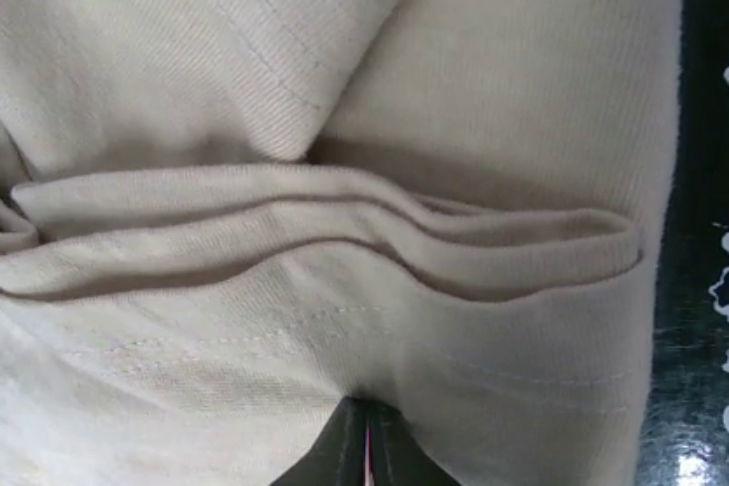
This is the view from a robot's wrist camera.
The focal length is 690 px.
The remaining forward travel before the fingers are even with the tan fabric located at (70, 93) is 3.2 cm.
To center on the tan fabric located at (70, 93), the arm must translate left.
